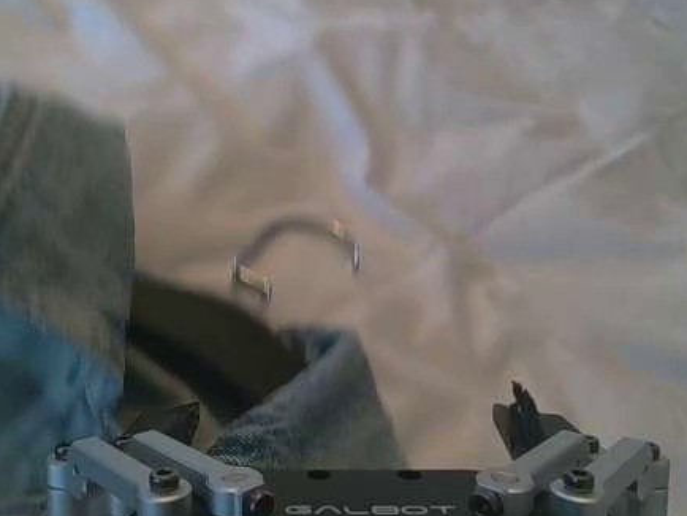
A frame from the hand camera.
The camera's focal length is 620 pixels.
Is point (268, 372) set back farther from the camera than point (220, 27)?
nope
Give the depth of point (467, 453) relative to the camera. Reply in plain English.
It's 298 millimeters away.
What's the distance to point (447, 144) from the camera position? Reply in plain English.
460 millimeters from the camera.
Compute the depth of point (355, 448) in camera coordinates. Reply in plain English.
Estimated at 237 millimeters.
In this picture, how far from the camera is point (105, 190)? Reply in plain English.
About 222 millimeters.
